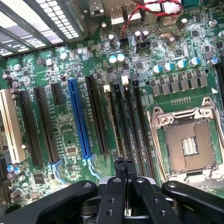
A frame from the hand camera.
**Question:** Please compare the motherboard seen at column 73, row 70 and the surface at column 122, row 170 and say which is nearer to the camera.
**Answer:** The surface at column 122, row 170

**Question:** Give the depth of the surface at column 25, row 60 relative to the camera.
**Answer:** 21.7 cm

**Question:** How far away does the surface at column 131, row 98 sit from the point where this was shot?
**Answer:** 20.6 cm

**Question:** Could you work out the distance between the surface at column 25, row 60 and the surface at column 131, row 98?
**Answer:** 13.3 cm

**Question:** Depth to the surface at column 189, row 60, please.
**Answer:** 20.4 cm

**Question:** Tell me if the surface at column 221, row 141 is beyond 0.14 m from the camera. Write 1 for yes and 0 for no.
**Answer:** 1

